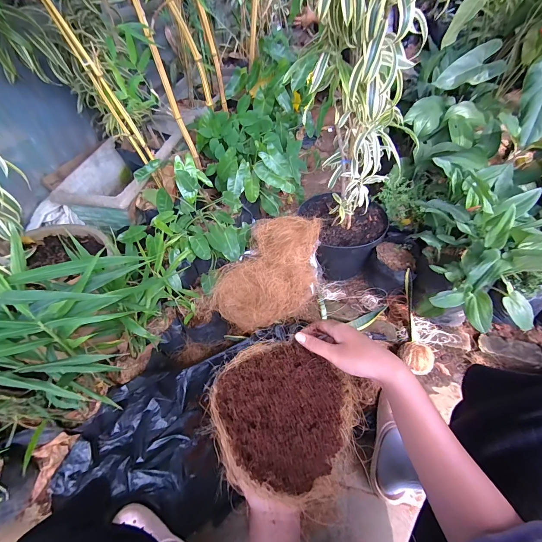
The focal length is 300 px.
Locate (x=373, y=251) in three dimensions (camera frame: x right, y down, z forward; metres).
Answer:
(0.317, -0.061, 0.921)

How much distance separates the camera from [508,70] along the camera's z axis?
1.186 meters

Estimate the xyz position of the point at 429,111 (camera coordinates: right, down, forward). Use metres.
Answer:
(0.583, -0.588, 1.094)

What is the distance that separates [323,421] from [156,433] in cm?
59.8

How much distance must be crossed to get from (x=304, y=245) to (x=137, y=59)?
75.4 cm

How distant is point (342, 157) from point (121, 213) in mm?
756

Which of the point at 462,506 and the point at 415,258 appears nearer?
the point at 462,506

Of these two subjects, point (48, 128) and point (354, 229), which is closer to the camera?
point (354, 229)

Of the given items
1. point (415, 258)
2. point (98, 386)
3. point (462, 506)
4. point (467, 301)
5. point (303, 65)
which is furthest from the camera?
point (303, 65)

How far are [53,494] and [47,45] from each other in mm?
1187

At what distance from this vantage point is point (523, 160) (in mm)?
968

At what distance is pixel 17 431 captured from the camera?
67.8 centimetres

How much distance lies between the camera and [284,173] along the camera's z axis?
2.855ft

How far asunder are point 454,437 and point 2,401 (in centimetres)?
84.9

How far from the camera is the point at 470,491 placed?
0.302 meters

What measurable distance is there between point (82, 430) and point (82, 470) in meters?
0.090

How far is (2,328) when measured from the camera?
0.464 metres

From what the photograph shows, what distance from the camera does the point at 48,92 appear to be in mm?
1046

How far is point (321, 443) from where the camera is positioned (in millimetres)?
356

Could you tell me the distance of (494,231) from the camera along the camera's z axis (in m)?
0.693

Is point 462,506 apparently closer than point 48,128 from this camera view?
Yes

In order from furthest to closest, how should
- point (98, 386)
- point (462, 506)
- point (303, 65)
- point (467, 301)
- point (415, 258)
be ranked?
point (303, 65) → point (415, 258) → point (98, 386) → point (467, 301) → point (462, 506)

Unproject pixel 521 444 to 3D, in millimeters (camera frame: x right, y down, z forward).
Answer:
(293, 203, 348)
